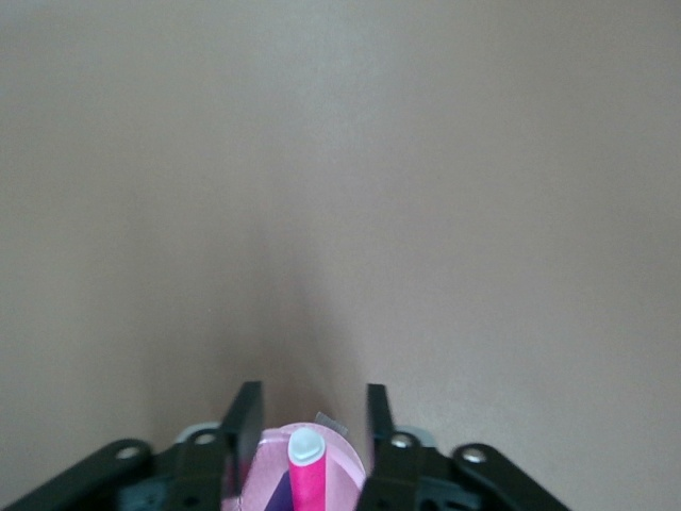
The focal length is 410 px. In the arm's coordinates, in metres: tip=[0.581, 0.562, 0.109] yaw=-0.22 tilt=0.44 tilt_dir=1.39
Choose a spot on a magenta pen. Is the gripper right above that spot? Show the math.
Magenta pen: pixel (305, 442)
Going straight down, the gripper lands at: (329, 401)
Error right in the image: about -0.004 m
Error up in the image: about -0.012 m
Image right, in the arm's axes = (cos(yaw), sin(yaw)) = (cos(-0.22), sin(-0.22)) = (0.976, -0.218)
Image up, in the arm's axes = (-sin(yaw), cos(yaw)) = (0.218, 0.976)
Move = error right * image right + error up * image up = -0.004 * (0.976, -0.218) + (-0.012) * (0.218, 0.976) = (-0.007, -0.011) m
New position = tip + move = (0.581, 0.562) + (-0.007, -0.011) = (0.574, 0.551) m
Distance to move = sqrt((-0.007)^2 + (-0.011)^2) = 0.013 m
Lined up (within 0.02 m)? 0.013 < 0.02, so yes
